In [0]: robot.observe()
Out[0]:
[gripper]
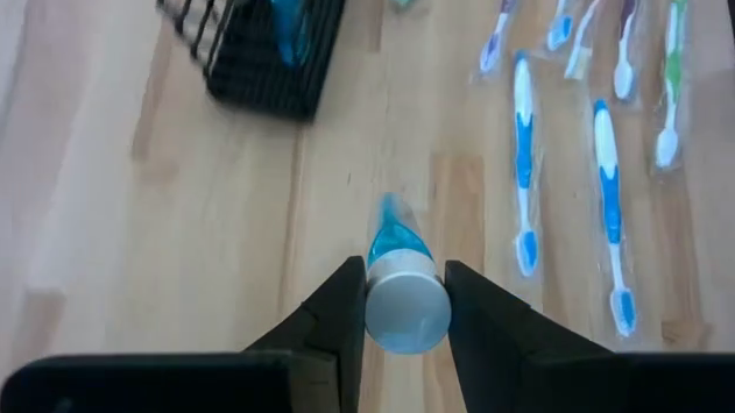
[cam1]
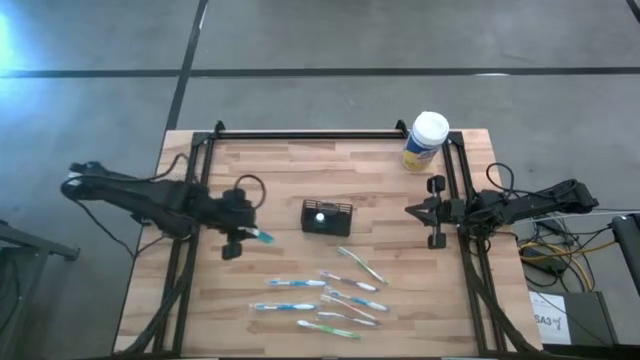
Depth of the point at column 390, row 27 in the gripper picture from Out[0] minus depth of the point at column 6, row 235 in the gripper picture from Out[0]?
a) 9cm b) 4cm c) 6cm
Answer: a) 9cm
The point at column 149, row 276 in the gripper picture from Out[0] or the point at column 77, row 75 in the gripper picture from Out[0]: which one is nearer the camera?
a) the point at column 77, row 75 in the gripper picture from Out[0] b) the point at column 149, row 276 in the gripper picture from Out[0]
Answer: b) the point at column 149, row 276 in the gripper picture from Out[0]
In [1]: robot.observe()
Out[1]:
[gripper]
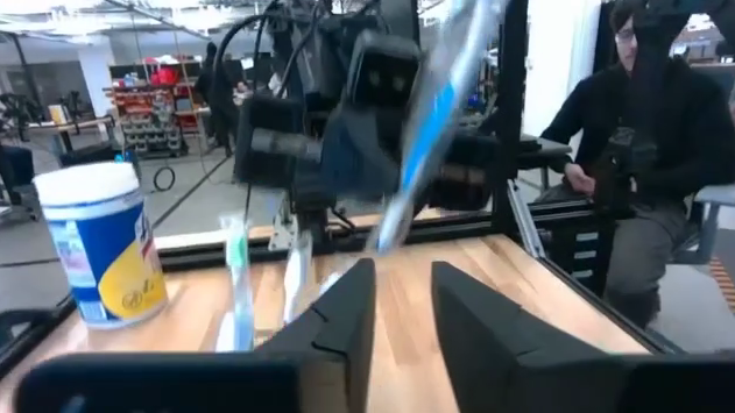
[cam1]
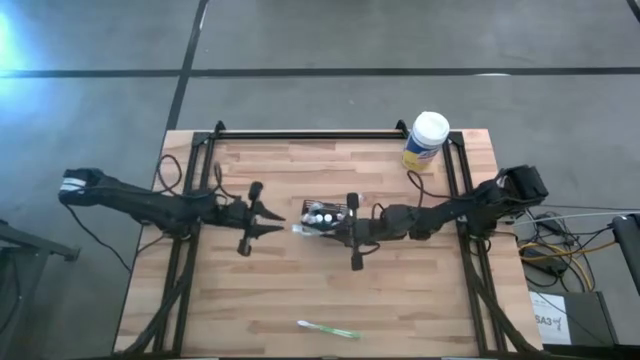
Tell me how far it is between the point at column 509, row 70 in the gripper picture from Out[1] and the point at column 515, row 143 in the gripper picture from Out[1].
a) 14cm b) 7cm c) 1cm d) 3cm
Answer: a) 14cm
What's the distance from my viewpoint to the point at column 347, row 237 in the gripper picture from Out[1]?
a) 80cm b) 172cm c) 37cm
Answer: a) 80cm
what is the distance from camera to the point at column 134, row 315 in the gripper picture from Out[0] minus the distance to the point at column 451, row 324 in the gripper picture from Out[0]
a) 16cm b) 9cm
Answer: a) 16cm
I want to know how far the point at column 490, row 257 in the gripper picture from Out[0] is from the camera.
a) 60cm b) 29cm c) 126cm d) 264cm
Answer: b) 29cm
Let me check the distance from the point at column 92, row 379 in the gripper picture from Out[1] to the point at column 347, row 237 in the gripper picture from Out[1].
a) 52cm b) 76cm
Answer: b) 76cm
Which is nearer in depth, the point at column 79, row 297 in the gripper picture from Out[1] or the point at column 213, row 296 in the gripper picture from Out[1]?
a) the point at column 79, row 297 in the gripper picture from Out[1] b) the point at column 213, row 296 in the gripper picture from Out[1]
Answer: a) the point at column 79, row 297 in the gripper picture from Out[1]
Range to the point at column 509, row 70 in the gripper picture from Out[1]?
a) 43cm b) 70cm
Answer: b) 70cm
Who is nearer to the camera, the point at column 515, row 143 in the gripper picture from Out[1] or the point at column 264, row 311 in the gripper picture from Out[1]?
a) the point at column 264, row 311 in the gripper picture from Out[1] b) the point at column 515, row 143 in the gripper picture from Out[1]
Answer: a) the point at column 264, row 311 in the gripper picture from Out[1]
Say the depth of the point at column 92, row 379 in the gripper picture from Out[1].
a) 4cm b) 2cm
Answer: a) 4cm
